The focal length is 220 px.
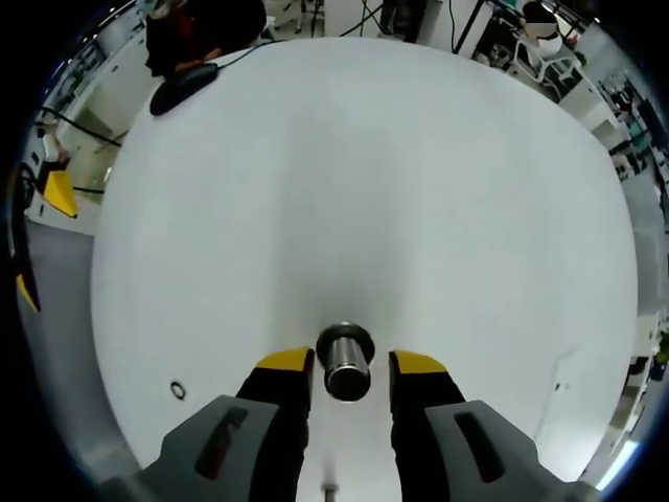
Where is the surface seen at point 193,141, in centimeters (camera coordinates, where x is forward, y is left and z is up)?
(16.5, 14.8, 11.5)

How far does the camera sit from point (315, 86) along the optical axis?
0.578 feet

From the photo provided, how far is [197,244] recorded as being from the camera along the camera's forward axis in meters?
0.15

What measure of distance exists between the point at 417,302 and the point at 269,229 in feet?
0.38

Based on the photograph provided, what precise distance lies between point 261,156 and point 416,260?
146 millimetres

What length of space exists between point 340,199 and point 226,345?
13.6cm

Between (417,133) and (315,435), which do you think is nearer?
(315,435)

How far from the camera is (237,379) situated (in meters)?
0.13

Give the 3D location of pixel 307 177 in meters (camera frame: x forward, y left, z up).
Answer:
(0.158, 0.025, 0.059)

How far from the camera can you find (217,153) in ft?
0.53

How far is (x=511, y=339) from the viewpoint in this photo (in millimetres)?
139

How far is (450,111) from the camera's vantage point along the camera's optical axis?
0.17 meters

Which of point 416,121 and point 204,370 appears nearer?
point 204,370

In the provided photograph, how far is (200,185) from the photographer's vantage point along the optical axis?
15.7cm

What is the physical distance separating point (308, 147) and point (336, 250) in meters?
0.09

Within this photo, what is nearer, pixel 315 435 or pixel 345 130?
pixel 315 435

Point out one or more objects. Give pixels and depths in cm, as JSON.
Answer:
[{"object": "large upright bolt", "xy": [345, 361], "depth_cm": 8.1}]

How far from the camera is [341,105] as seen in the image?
171 millimetres
